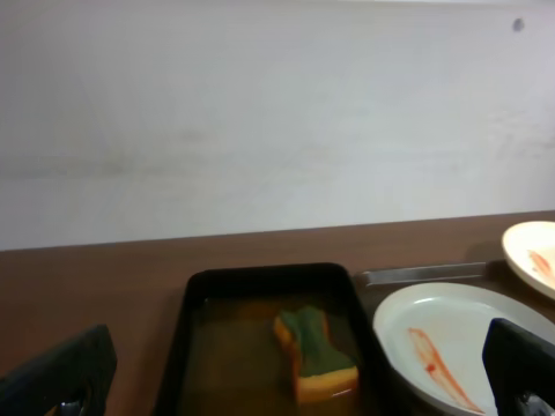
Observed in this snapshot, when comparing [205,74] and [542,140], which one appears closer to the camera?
[205,74]

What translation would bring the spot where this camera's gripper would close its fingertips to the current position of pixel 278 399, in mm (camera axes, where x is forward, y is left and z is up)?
(230, 4, -132)

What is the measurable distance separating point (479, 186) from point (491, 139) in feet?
0.291

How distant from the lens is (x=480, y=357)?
1.171 feet

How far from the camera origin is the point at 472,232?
2.046ft

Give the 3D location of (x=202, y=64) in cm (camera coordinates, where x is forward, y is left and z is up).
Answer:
(55.6, 10.8, 21.0)

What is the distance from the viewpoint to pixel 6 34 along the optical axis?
0.521 m

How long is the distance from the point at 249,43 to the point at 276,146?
158mm

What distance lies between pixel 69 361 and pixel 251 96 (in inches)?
21.18

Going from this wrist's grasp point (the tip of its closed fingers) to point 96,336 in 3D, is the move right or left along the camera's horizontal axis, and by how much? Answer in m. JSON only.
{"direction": "left", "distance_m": 0.047}

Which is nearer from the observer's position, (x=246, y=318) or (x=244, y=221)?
(x=246, y=318)

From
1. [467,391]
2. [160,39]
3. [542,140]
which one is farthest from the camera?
[542,140]

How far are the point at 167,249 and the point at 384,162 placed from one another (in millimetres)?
388

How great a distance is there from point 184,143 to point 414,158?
0.386 meters

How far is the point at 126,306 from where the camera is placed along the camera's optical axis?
463 millimetres

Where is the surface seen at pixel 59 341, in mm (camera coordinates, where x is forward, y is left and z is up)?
(412, 231, -142)

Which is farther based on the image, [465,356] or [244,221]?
[244,221]

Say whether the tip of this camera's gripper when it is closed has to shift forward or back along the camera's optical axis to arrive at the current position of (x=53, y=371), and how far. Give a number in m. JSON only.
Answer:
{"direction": "back", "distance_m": 0.019}

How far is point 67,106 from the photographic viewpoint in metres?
0.559

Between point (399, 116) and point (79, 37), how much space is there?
0.488 meters

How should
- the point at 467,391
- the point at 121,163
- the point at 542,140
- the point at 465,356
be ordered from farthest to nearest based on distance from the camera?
the point at 542,140, the point at 121,163, the point at 465,356, the point at 467,391

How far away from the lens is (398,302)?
42.2 centimetres

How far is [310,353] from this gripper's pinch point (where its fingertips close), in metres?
0.266

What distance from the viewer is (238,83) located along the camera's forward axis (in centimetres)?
57.1

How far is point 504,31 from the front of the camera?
58.0 centimetres

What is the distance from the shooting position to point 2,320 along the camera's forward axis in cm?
44.8

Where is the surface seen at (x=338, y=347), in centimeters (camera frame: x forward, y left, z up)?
(37.7, -6.2, -14.1)
